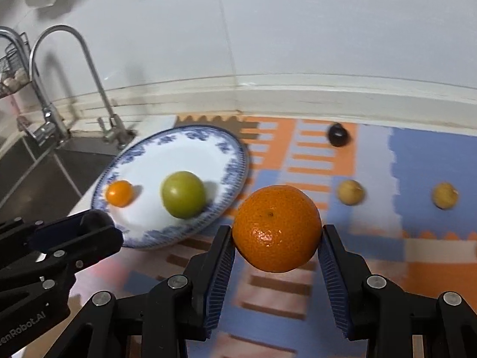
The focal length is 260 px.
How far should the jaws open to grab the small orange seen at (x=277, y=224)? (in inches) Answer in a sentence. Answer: The small orange seen at (x=277, y=224) has a width of 1.5 in.
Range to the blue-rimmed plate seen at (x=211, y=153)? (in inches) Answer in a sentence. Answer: The z-distance from the camera to the blue-rimmed plate seen at (x=211, y=153) is 13.4 in.
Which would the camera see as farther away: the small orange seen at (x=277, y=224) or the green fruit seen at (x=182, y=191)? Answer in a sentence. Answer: Depth comparison of the small orange seen at (x=277, y=224) and the green fruit seen at (x=182, y=191): the farther is the green fruit.
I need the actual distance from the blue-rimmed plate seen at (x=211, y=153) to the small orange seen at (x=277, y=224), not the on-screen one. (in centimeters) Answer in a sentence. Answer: The small orange seen at (x=277, y=224) lies at a distance from the blue-rimmed plate seen at (x=211, y=153) of about 25.4 cm.
